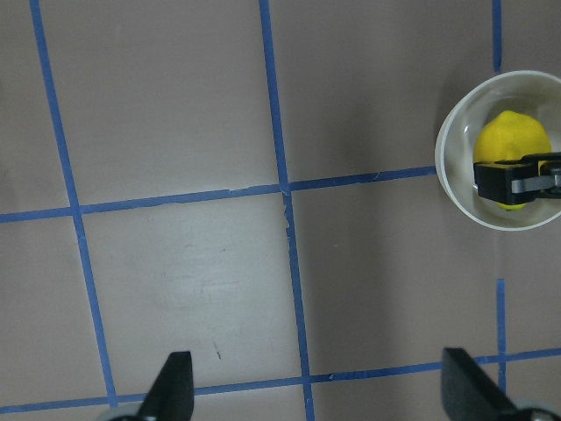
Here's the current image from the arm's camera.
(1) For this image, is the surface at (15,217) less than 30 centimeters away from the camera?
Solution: No
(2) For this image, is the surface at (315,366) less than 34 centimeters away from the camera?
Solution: No
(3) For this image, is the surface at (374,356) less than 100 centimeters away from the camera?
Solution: Yes
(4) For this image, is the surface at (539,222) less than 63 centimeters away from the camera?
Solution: Yes
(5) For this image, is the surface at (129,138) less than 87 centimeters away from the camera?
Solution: Yes
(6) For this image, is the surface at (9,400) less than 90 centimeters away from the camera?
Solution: Yes
